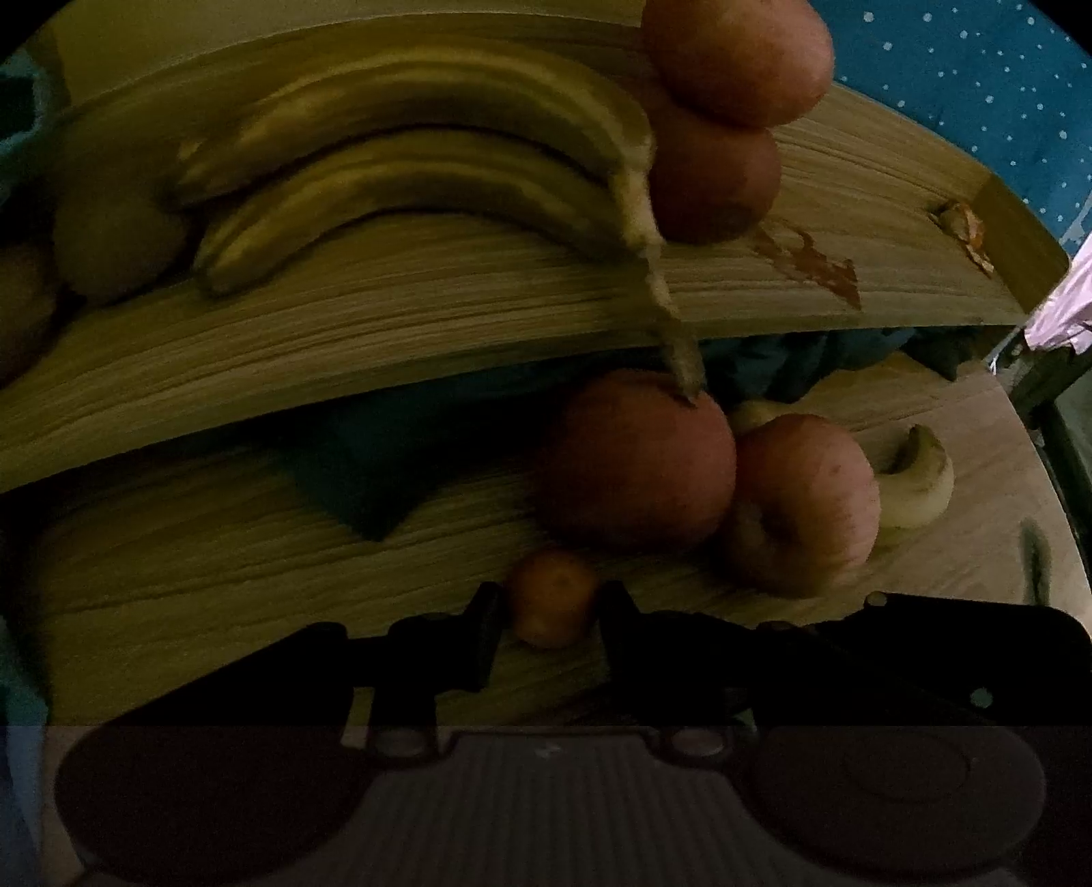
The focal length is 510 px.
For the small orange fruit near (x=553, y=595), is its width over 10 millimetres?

Yes.

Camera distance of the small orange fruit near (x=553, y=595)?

14.5 centimetres.

